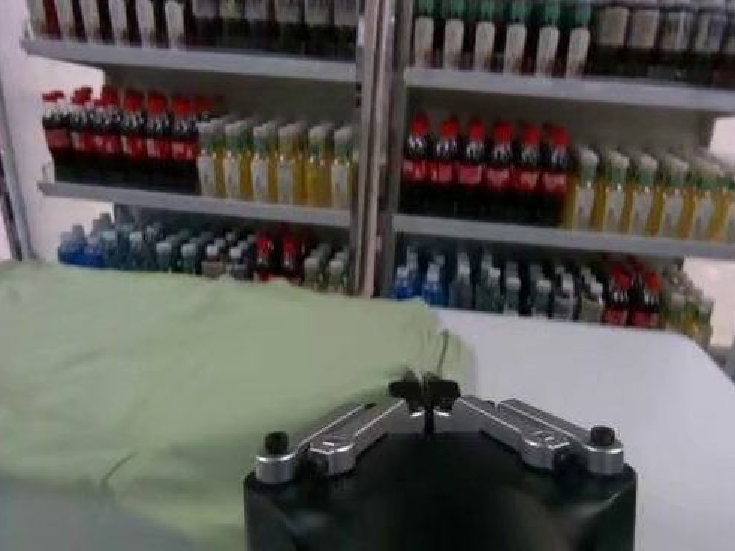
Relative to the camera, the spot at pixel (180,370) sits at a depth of 0.5 meters.
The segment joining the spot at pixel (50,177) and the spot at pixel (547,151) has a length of 1.3 meters.
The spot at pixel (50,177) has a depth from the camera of 1.5 meters.
